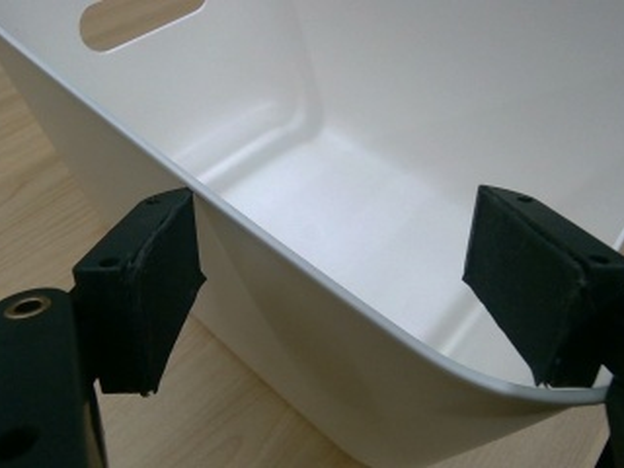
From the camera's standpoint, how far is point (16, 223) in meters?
0.27

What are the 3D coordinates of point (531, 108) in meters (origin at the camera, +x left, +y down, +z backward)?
(-0.125, -0.071, -0.239)

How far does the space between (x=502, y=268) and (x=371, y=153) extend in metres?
0.22

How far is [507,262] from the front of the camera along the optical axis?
0.305 feet

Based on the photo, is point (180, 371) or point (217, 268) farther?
point (180, 371)

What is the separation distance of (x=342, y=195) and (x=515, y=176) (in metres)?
0.11

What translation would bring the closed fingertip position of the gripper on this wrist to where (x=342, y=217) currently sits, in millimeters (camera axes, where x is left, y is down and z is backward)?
(-15, -6, -164)

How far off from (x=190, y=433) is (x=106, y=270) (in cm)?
15.8

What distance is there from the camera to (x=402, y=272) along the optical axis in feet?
0.82

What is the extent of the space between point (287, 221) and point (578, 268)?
205 millimetres

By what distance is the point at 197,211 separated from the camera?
0.11 metres

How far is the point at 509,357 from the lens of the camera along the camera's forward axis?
0.22 metres

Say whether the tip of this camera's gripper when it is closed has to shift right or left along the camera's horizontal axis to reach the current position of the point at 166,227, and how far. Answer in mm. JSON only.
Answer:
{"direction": "left", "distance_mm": 34}

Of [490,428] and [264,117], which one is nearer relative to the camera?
[490,428]

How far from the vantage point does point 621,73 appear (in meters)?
0.21

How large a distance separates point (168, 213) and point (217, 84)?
228 millimetres

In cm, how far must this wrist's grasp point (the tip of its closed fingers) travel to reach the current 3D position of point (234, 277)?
3.9

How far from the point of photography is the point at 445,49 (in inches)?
9.88

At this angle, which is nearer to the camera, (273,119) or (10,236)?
(10,236)

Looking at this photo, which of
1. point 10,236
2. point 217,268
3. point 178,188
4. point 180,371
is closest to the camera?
point 178,188

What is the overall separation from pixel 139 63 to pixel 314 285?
228 mm

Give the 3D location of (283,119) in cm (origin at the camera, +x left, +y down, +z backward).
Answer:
(2.1, -8.4, -31.3)

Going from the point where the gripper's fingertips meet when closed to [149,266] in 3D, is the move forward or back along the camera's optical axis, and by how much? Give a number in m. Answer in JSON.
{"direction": "back", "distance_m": 0.030}

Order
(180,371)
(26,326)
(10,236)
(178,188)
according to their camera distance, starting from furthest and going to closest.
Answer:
(10,236) → (180,371) → (178,188) → (26,326)

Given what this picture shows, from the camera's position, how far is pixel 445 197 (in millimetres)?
283

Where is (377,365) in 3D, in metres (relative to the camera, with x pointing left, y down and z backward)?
(-0.014, 0.029, -0.094)

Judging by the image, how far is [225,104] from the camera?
30.1cm
